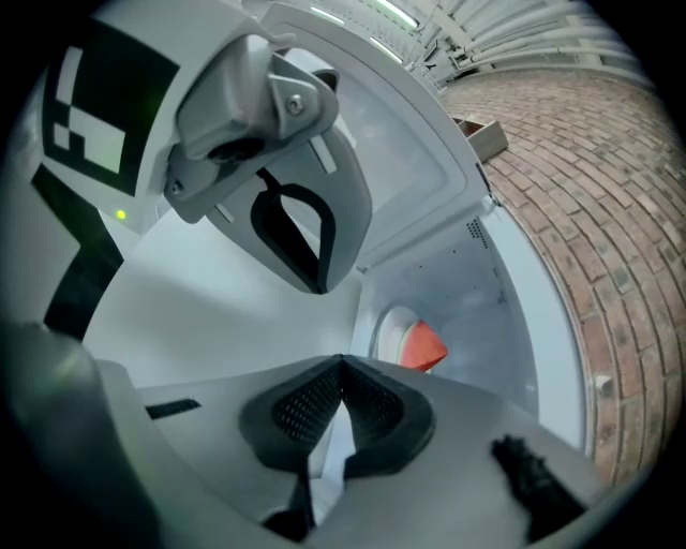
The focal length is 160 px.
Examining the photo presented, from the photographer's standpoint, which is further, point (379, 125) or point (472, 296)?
point (472, 296)

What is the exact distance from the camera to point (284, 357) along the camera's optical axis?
0.17 metres

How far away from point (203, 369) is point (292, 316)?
11.5cm

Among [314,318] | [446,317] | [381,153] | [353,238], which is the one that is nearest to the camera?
[353,238]

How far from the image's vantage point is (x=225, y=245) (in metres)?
0.17

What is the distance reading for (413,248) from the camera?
0.21 meters

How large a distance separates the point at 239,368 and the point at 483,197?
0.32 m

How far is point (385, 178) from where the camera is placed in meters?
0.17

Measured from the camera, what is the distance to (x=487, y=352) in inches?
9.49

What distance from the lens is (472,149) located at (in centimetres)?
11.2

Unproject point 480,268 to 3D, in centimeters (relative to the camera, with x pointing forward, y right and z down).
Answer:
(21.2, 21.8, -0.9)

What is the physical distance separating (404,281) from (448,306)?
128 mm

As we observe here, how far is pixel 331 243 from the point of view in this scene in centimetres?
9.8

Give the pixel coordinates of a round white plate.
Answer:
[393,322]

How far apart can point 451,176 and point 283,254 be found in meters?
0.18

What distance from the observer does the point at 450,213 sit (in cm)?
16.5

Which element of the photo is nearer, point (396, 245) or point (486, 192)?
point (486, 192)

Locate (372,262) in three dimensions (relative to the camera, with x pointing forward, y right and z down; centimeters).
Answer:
(25.7, 4.7, -1.9)
